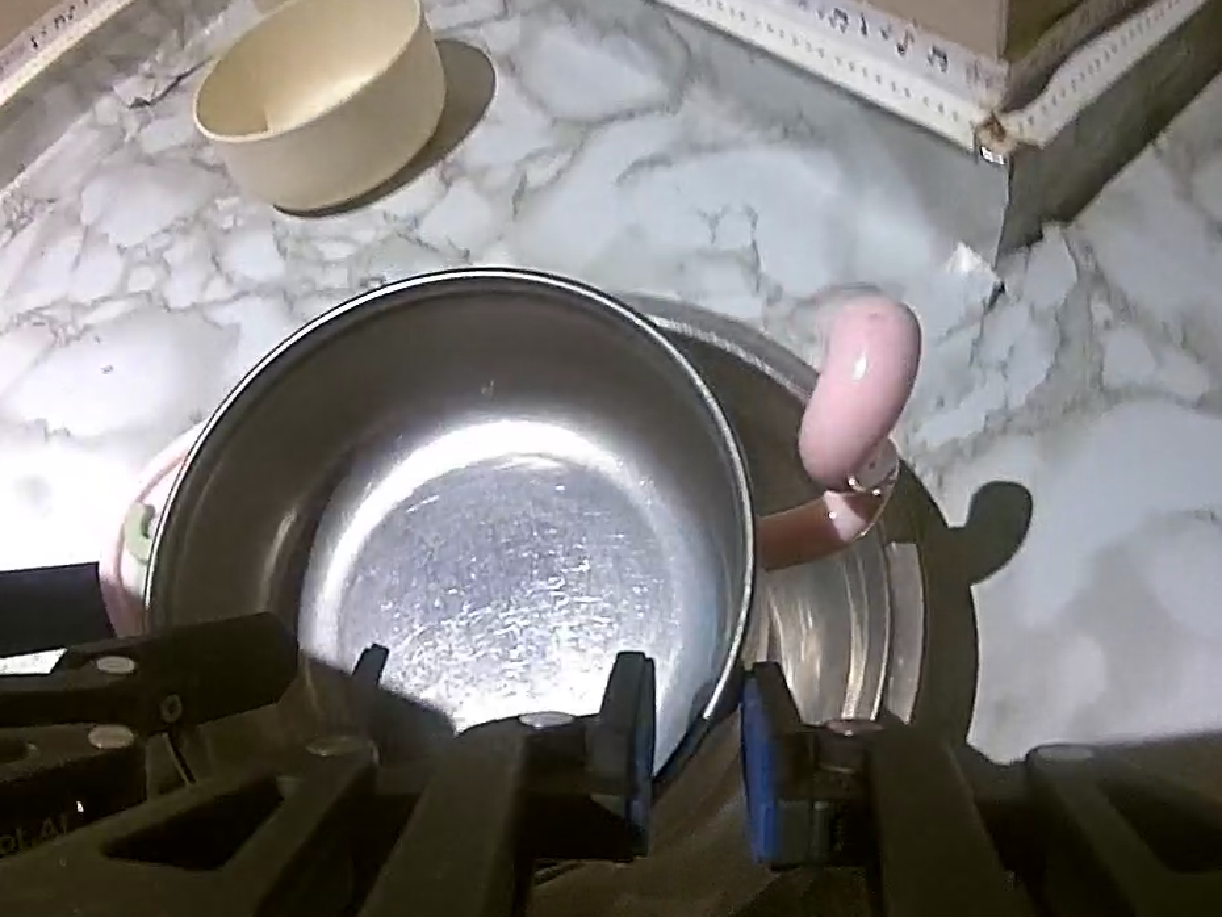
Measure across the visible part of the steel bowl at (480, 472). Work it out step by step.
Actual span ~ 8.8 cm
Edge pixels: (444, 721), (469, 270)
Span in the image = sqrt((469 - 444)**2 + (721 - 270)**2) = 452 px
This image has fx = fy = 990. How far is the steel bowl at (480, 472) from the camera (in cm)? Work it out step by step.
Distance = focal length * actual span / span in the image = 990 * 8.8 / 452 = 19.3 cm
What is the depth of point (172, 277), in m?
0.408
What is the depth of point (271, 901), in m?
0.061
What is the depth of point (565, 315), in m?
0.182
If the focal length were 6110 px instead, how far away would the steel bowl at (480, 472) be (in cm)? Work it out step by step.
Distance = focal length * actual span / span in the image = 6110 * 8.8 / 452 = 119.0 cm
